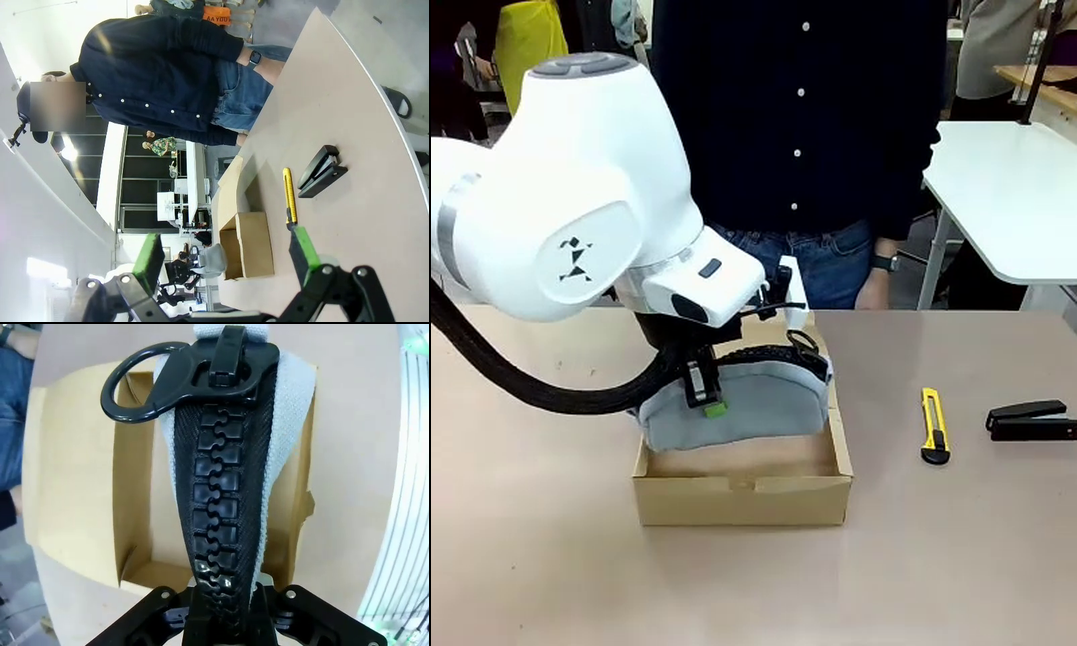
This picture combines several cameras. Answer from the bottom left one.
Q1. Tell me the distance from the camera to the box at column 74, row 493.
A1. 0.246 metres

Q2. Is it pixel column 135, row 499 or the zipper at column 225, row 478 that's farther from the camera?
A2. pixel column 135, row 499

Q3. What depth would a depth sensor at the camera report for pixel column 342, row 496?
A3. 0.268 metres

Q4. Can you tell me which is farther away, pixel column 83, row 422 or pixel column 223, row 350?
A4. pixel column 83, row 422

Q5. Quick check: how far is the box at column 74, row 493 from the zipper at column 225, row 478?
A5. 0.238 metres

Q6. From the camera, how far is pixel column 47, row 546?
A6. 0.273 metres

